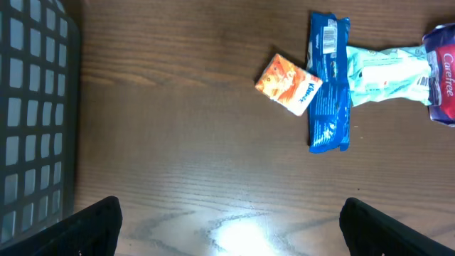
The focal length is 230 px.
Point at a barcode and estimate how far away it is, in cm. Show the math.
Pixel: (329, 33)
Edge pixels: (329, 53), (330, 27)
Apparent span = sqrt((330 - 329)**2 + (53 - 27)**2) = 26 px
True span ~ 3.4 cm
Distance from the camera = focal length * true span / apparent span = 230 * 3.4 / 26 = 30.1 cm
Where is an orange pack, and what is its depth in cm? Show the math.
Pixel: (289, 85)
Edge pixels: (265, 69), (311, 99)
Apparent span = sqrt((311 - 265)**2 + (99 - 69)**2) = 55 px
True span ~ 7.5 cm
Distance from the camera = focal length * true span / apparent span = 230 * 7.5 / 55 = 31.4 cm
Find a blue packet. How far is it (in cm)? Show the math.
Pixel: (329, 109)
Edge pixels: (328, 15), (328, 149)
Apparent span = 149 - 15 = 134 px
True span ~ 18.0 cm
Distance from the camera = focal length * true span / apparent span = 230 * 18.0 / 134 = 30.9 cm
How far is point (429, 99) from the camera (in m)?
0.31
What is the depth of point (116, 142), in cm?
33.3
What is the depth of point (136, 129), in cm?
33.2
